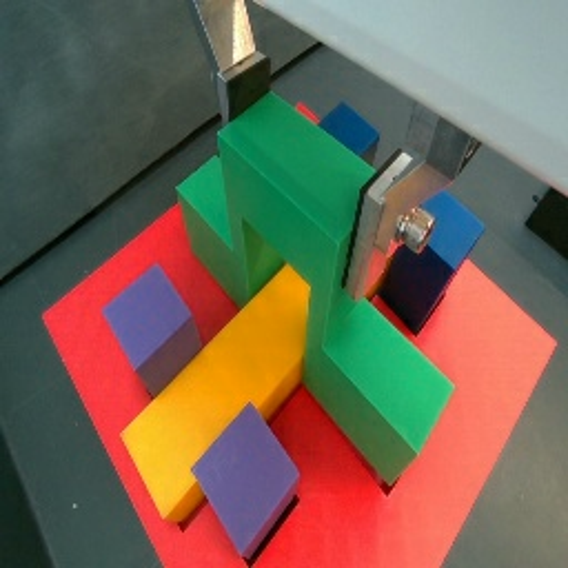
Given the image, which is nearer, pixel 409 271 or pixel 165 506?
pixel 165 506

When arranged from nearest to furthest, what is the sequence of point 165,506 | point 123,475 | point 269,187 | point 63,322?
1. point 269,187
2. point 165,506
3. point 123,475
4. point 63,322

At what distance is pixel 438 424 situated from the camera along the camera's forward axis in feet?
0.630

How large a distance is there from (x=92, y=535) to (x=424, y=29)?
0.847 ft

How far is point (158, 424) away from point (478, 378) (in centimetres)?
17.9

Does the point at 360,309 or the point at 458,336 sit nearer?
the point at 360,309

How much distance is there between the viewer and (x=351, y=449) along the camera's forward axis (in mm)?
187

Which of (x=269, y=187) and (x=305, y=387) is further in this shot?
(x=305, y=387)

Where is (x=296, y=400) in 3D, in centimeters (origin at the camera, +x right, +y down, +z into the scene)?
(1.1, 4.8, 19.7)

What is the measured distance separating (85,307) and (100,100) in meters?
0.163

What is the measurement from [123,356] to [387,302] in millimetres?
164

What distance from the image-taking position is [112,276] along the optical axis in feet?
0.748

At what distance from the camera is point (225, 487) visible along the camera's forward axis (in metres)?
0.127

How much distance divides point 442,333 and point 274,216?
0.137 meters

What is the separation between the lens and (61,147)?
29.3 centimetres

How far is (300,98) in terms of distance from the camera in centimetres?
38.6

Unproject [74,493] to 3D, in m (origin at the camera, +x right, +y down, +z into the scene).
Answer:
(-0.132, 0.102, 0.224)

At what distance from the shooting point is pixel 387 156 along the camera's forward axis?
13.82 inches

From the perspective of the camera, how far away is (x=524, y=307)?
28.4 cm

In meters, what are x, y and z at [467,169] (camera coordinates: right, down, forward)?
(0.190, -0.088, 0.346)

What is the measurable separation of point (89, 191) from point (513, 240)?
38.3 cm

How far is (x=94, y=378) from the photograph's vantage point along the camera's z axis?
7.86 inches

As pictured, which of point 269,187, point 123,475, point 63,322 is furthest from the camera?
point 63,322
